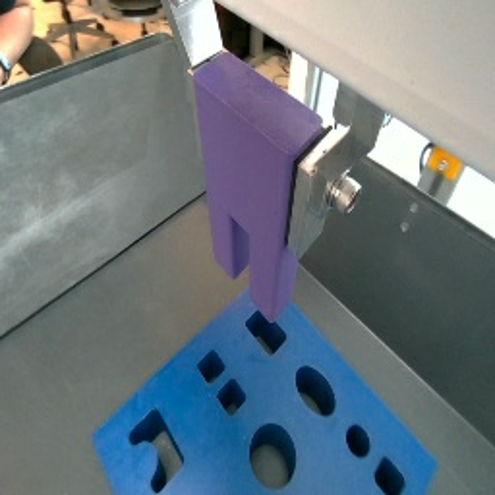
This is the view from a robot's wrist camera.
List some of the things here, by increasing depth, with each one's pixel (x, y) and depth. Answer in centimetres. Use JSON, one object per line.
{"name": "blue board with holes", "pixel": [250, 405], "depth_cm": 29.9}
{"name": "office chair", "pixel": [70, 28], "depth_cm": 228.1}

